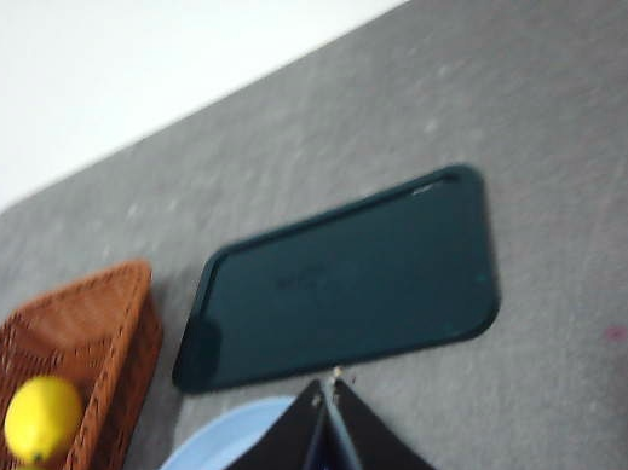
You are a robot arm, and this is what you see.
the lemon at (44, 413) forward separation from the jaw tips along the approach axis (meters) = 0.25
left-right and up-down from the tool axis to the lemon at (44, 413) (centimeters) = left: 22, down: 17
